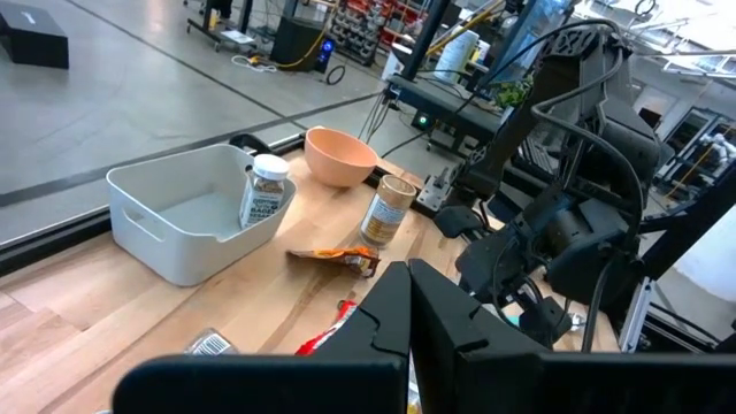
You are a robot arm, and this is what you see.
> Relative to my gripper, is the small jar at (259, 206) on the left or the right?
Left, as far as I can tell.
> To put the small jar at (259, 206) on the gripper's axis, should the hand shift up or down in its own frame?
Shift down.
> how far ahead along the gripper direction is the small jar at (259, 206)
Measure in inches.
The small jar at (259, 206): 14.4 in.
